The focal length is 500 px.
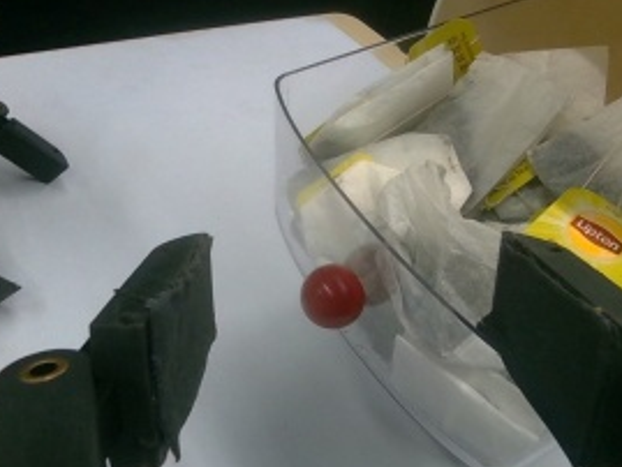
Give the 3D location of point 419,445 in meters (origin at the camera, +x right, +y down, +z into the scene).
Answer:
(0.053, 0.103, 0.244)

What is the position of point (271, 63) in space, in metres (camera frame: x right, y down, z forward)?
(-0.036, -0.156, 0.462)

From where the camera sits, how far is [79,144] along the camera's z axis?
34.3 centimetres

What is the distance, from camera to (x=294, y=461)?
228 mm

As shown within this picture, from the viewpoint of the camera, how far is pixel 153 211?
31.4cm

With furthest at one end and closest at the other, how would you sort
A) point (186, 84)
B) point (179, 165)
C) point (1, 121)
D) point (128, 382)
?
point (186, 84) → point (179, 165) → point (1, 121) → point (128, 382)

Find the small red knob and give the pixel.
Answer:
[334,294]

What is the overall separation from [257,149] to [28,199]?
156 mm

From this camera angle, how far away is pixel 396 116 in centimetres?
18.0

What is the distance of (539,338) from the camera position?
8.2 cm

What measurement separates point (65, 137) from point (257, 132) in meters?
0.136

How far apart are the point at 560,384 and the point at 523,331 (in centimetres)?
1.2

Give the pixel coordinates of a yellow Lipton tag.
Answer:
(593, 236)

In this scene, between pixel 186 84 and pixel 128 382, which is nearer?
pixel 128 382

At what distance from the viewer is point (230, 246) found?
306 mm

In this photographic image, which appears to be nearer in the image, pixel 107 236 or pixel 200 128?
pixel 107 236

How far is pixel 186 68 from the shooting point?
0.430 m

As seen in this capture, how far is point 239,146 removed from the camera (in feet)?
1.219

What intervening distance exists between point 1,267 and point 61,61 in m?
0.213
